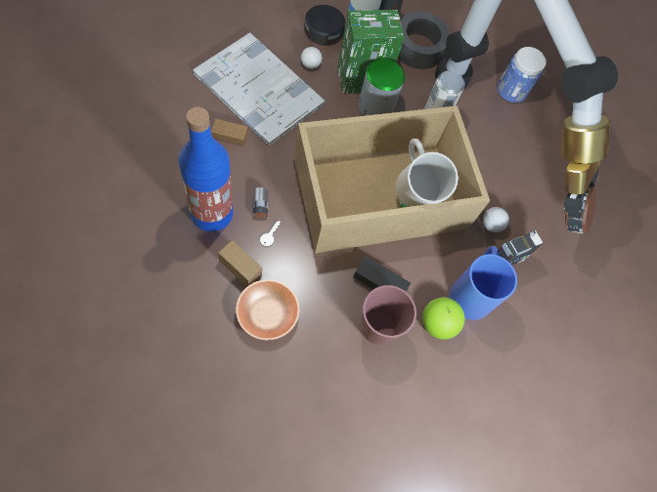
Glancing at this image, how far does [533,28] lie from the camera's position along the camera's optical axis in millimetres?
1378

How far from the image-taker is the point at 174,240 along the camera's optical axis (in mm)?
1081

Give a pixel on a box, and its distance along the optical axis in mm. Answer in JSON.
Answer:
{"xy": [240, 264], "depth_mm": 1034}

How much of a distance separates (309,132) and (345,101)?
0.200 m

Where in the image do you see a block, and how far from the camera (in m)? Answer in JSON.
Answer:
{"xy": [378, 275], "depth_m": 1.066}

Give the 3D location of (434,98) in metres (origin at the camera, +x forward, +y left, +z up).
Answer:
(1.150, -0.202, 0.282)

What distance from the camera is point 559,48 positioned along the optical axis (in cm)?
94.9

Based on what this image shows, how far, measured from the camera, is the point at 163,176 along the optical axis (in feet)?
3.700

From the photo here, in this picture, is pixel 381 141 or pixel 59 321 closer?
pixel 59 321

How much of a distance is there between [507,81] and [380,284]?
0.528 metres

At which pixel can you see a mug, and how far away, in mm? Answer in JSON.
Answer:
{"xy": [487, 281], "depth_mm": 1095}

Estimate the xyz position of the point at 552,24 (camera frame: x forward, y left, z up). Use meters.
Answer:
(0.943, -0.353, 0.348)

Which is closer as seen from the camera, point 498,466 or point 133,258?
point 498,466

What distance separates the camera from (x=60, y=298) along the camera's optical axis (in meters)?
1.020

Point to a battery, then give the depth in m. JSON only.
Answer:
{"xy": [260, 202], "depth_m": 1.100}

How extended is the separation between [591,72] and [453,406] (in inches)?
22.83

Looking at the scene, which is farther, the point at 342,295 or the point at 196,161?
the point at 342,295

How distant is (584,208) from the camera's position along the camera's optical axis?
103.1 centimetres

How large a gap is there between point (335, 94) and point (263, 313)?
0.489 metres

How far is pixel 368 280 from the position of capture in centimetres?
106.7

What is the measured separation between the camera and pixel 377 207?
3.770 feet
